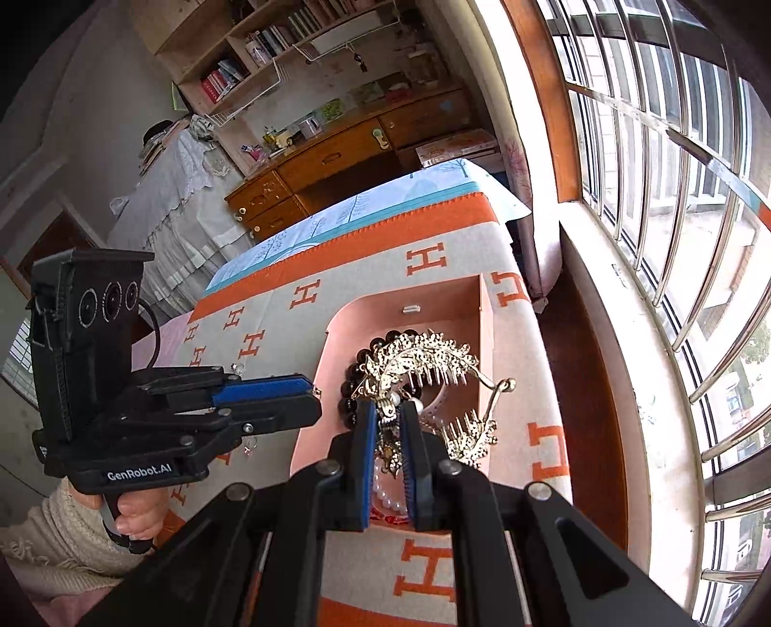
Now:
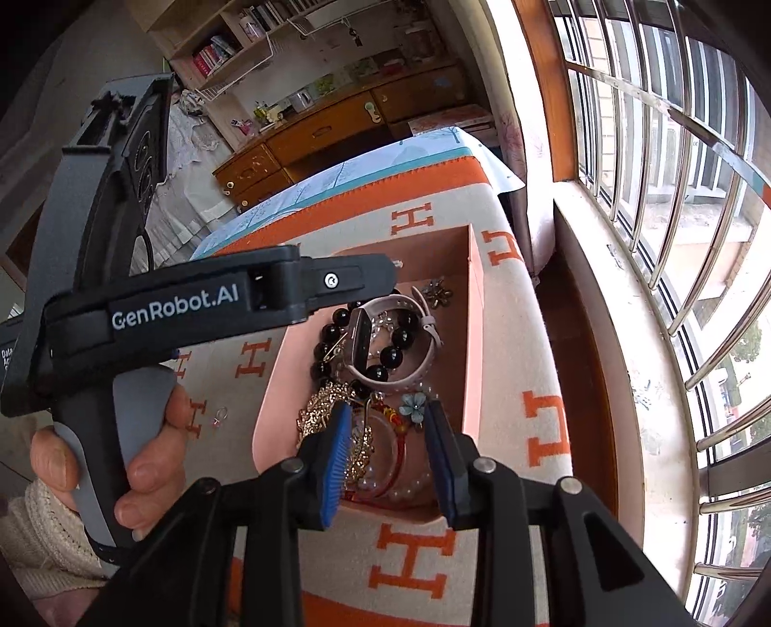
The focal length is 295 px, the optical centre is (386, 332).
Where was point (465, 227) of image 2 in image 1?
[476, 276]
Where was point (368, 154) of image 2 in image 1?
[380, 187]
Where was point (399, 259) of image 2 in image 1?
[417, 304]
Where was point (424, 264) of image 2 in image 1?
[439, 308]
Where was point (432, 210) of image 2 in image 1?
[445, 250]
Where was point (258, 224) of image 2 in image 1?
[275, 257]
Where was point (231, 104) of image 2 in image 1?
[240, 129]
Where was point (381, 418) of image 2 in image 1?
hidden
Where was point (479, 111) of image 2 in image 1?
[484, 136]
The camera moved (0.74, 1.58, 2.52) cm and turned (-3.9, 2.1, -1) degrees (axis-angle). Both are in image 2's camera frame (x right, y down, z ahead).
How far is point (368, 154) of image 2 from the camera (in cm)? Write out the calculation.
Match in image 1: (380, 187)
Lens distortion: too large to triangulate
Estimated depth ~ 46.6 cm
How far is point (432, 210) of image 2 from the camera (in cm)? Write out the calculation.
Match in image 1: (445, 250)
Lens distortion: too large to triangulate
Estimated depth ~ 28.7 cm
